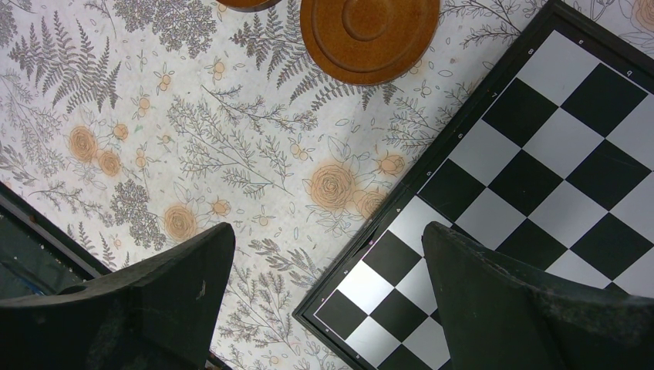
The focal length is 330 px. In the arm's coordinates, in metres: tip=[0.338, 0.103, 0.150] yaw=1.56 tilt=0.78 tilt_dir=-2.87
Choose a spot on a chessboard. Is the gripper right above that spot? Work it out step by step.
Chessboard: at (555, 169)
Going straight down, the gripper lands at: (375, 188)
Error right in the image ~ 0.129 m
Error up in the image ~ 0.019 m
Image right, in the arm's axes = (cos(yaw), sin(yaw)) = (cos(1.56), sin(1.56)) = (0.011, 1.000)
Image up, in the arm's axes = (-sin(yaw), cos(yaw)) = (-1.000, 0.011)
Move = error right * image right + error up * image up = 0.129 * (0.011, 1.000) + 0.019 * (-1.000, 0.011) = (-0.018, 0.129) m
Target = tip + move = (0.338, 0.103) + (-0.018, 0.129) = (0.320, 0.232) m
Length of the move = sqrt((-0.018)**2 + 0.129**2) = 0.130 m
Lined up (within 0.02 m)? 0.130 >= 0.02, so no
